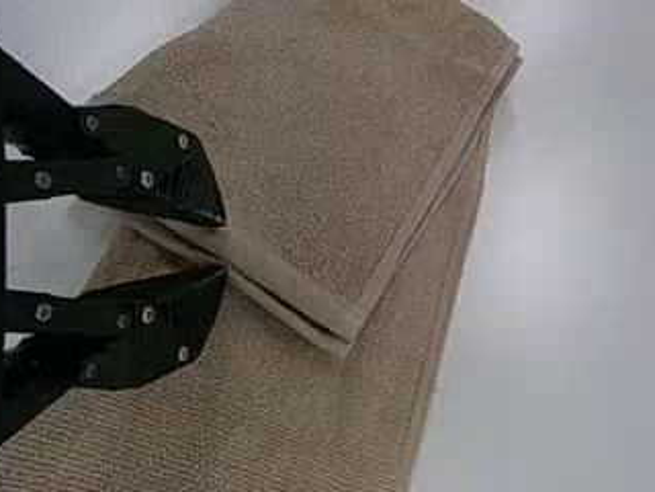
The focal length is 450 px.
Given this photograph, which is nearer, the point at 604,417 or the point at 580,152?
the point at 604,417

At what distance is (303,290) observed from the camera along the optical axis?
21.1 cm

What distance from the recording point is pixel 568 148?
334mm

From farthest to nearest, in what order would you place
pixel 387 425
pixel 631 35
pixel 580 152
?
pixel 631 35, pixel 580 152, pixel 387 425

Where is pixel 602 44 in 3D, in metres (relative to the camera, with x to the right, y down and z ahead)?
(0.273, -0.201, 0.409)

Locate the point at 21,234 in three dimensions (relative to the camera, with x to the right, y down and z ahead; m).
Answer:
(-0.130, -0.005, 0.205)

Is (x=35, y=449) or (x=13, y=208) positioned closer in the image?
(x=35, y=449)

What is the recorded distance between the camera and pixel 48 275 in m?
0.20

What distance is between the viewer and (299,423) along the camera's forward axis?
19.8 centimetres

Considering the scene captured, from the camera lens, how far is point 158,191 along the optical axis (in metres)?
0.16

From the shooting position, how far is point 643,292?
300mm

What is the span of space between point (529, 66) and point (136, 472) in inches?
15.15

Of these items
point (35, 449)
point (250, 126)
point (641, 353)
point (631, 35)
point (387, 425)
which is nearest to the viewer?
point (35, 449)

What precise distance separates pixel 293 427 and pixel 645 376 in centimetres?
23.8

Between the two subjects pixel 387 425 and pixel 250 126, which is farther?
pixel 250 126

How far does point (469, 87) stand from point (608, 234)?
0.505 feet

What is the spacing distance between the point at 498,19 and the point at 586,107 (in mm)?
108

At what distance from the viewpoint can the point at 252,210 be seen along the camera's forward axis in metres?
0.22

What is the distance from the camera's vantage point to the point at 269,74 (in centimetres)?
25.5

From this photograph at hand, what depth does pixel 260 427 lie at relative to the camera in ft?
0.63

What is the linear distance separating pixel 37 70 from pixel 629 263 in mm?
387

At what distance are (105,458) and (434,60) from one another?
282 mm

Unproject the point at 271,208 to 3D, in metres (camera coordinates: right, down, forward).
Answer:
(-0.027, -0.019, 0.225)
